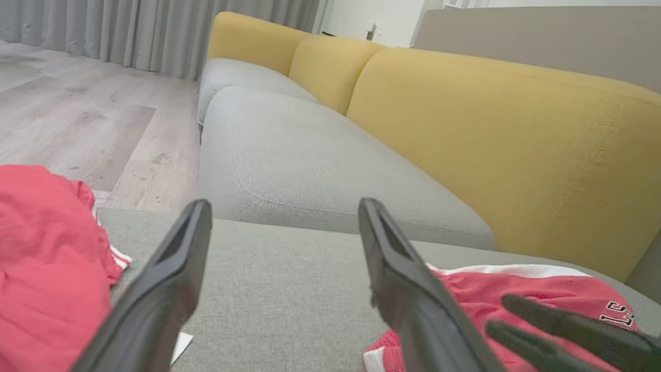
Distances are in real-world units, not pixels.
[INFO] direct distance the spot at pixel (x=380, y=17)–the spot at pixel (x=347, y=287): 220.3 centimetres.
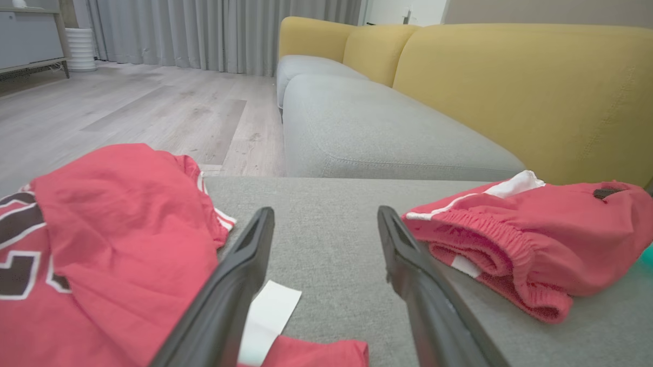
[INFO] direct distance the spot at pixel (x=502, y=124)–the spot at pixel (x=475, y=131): 7.4 centimetres.
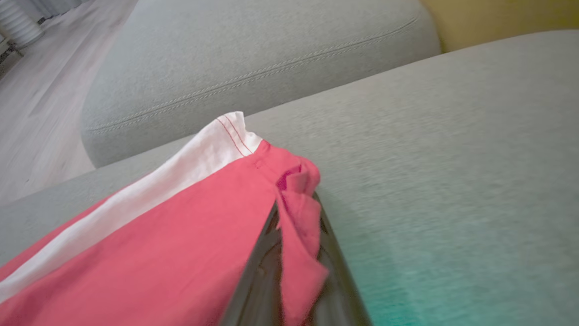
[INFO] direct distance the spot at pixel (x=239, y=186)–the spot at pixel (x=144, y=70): 31.1 centimetres.
